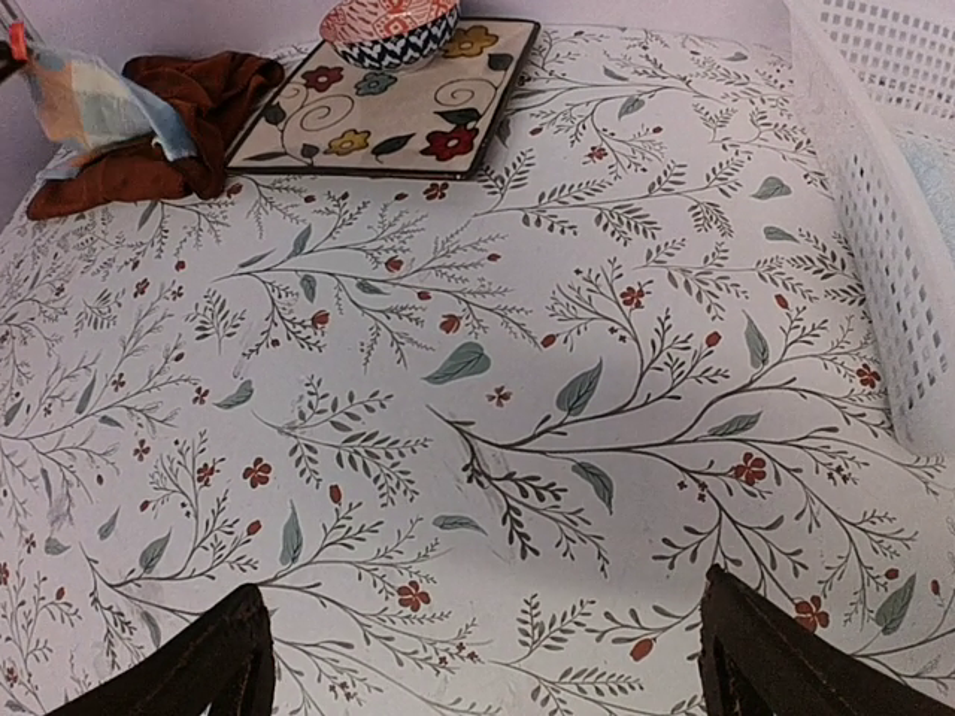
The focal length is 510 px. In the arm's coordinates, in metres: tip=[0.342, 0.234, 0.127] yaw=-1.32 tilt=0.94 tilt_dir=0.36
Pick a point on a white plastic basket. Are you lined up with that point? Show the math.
White plastic basket: at (873, 66)
Going straight down, the gripper lands at: (528, 607)
Gap right in the picture ~ 0.298 m
Gap up in the picture ~ 0.315 m
Picture right, in the arm's axes = (cos(yaw), sin(yaw)) = (cos(-1.32), sin(-1.32)) = (0.248, -0.969)
Picture up, in the arm's axes = (-sin(yaw), cos(yaw)) = (0.969, 0.248)
Move = gap right * picture right + gap up * picture up = 0.298 * (0.248, -0.969) + 0.315 * (0.969, 0.248) = (0.379, -0.211) m
Goal = tip + move = (0.342, 0.234) + (0.379, -0.211) = (0.721, 0.023) m
Distance to move = sqrt(0.379**2 + (-0.211)**2) = 0.434 m
Lined up (within 0.02 m)? 0.434 >= 0.02, so no
